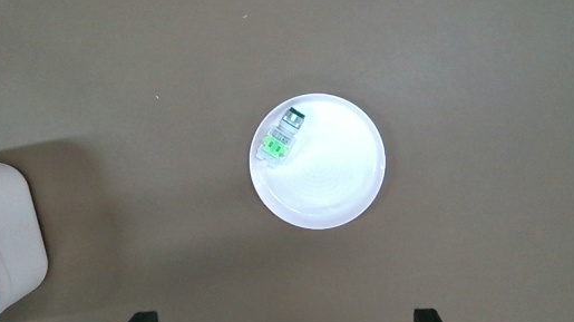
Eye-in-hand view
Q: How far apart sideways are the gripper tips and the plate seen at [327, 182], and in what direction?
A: Something like 30 mm to the right.
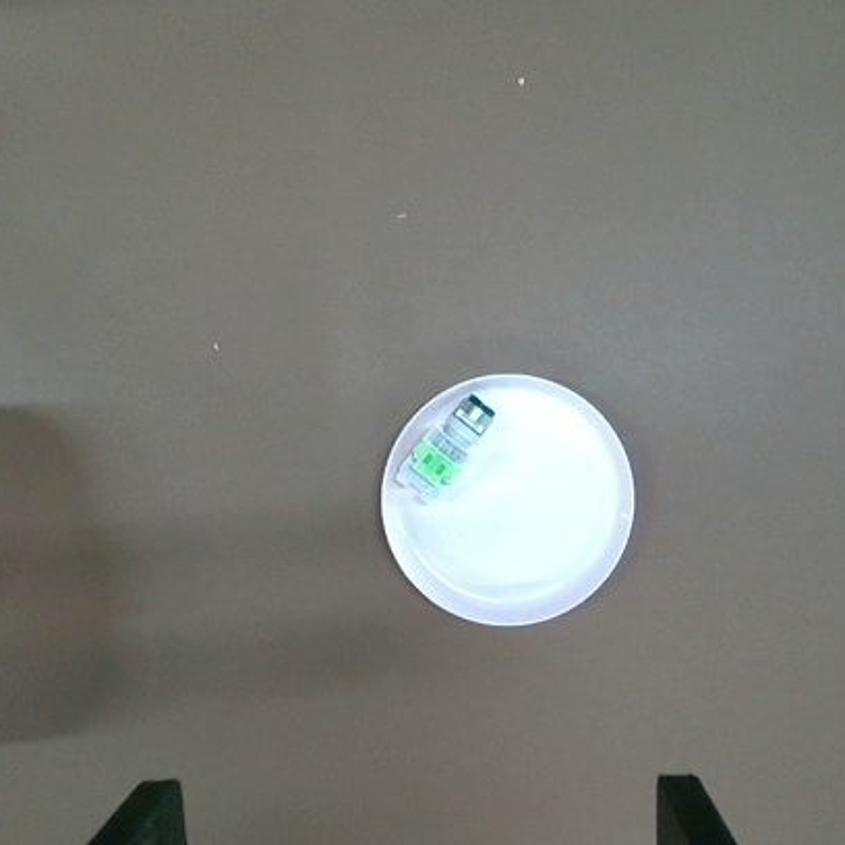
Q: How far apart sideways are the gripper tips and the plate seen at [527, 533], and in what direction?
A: Something like 54 mm to the right.
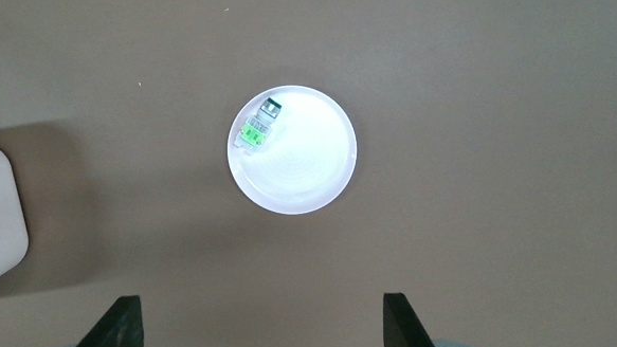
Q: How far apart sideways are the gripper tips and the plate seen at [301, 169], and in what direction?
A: Something like 30 mm to the right.
